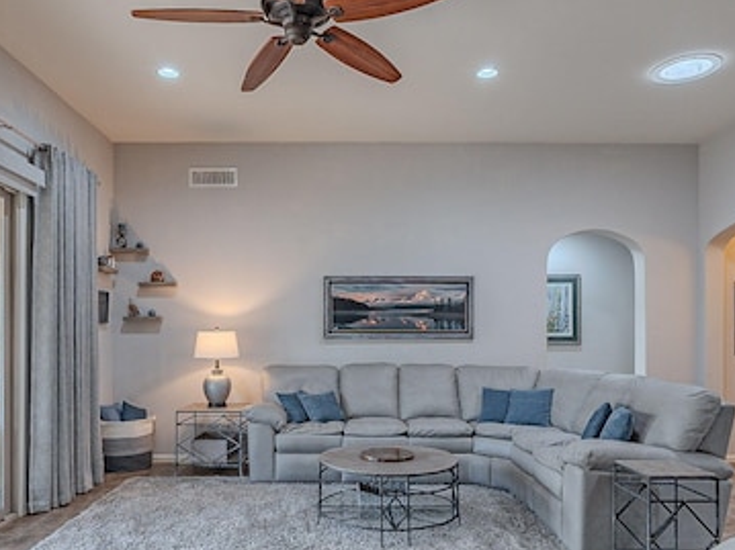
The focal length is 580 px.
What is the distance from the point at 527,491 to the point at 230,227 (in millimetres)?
3508

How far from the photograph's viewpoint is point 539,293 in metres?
5.73

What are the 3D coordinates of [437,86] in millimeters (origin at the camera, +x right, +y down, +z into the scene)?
(492, -1351, 4420)

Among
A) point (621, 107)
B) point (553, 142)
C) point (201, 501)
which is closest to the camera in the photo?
point (201, 501)

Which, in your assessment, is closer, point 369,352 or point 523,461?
point 523,461

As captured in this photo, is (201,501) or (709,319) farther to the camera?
(709,319)

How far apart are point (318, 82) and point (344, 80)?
0.64ft

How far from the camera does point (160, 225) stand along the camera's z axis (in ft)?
18.1

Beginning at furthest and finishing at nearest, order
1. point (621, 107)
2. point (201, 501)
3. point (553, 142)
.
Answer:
point (553, 142) > point (621, 107) > point (201, 501)

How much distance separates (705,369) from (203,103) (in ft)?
16.6

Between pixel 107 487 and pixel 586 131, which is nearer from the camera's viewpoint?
pixel 107 487

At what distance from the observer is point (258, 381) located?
545 cm

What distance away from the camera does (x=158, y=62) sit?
3.91 m

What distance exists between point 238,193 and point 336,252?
3.62 ft

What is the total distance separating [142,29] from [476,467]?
3787 mm

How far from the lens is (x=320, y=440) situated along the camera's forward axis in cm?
446

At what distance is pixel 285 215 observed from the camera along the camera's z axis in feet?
18.4

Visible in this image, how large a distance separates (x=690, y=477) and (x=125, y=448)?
4213mm

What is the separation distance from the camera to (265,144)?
565 cm

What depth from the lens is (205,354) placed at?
16.3 feet

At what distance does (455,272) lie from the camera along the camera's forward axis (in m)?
5.70

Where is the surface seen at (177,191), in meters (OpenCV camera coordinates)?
(-1.85, -0.79, 5.57)

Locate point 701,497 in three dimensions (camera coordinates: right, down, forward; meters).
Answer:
(1.88, 1.28, 3.27)
